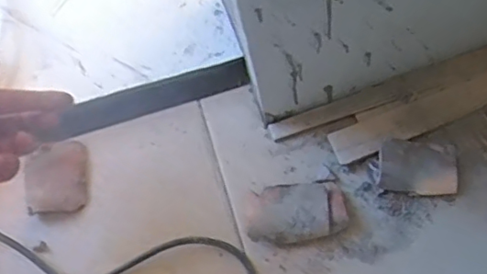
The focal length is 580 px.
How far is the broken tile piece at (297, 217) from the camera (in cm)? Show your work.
Edges: (245, 218), (347, 209)
True size ≈ 10.3 cm
Size in the image = √((347 - 245)² + (218 - 209)²) = 102 px
Depth = focal length · true size / size in the image = 580 · 10.3 / 102 = 58.6 cm
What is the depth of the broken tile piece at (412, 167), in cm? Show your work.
Edges: (378, 164), (457, 172)
True size ≈ 8.2 cm
Size in the image = √((457 - 378)² + (172 - 164)²) = 79 px
Depth = focal length · true size / size in the image = 580 · 8.2 / 79 = 60.2 cm
